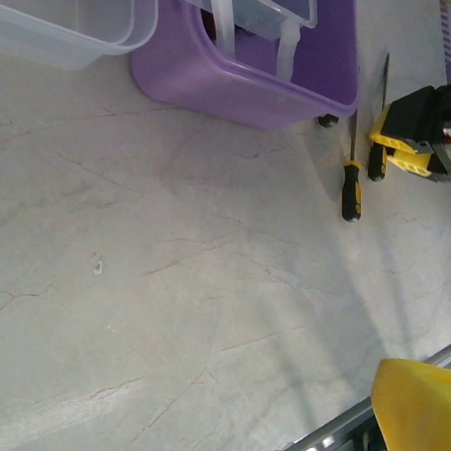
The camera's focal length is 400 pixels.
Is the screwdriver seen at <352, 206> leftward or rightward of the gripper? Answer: right
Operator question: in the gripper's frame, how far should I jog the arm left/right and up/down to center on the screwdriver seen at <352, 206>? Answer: right 6.4 inches, then down 2.7 inches
